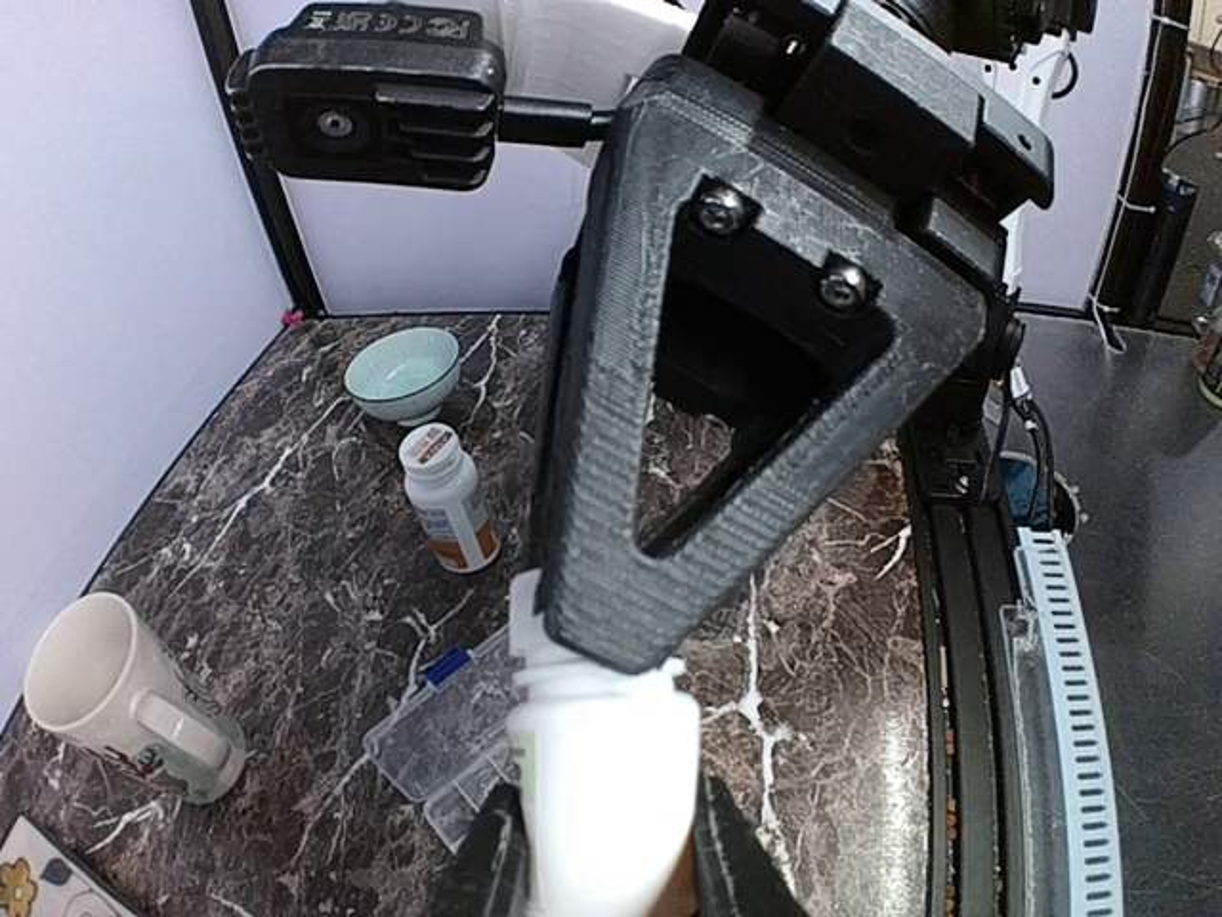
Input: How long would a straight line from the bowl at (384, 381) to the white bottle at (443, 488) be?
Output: 0.221 m.
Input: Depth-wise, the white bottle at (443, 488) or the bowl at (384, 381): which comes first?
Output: The white bottle.
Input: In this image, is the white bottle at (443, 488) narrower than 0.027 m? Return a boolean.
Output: False
